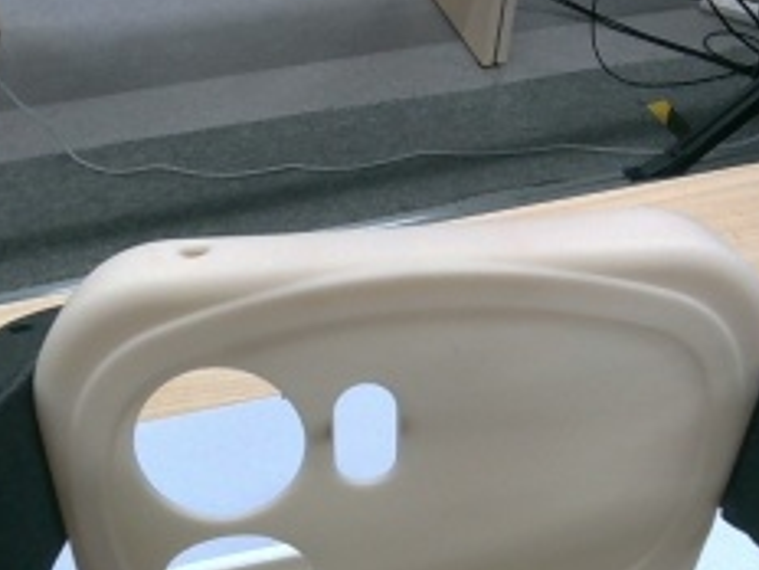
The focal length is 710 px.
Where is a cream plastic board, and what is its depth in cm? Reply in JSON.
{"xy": [561, 339], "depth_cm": 7.6}
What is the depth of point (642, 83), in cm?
161.0
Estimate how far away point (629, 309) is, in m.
0.075
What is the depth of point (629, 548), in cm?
8.9
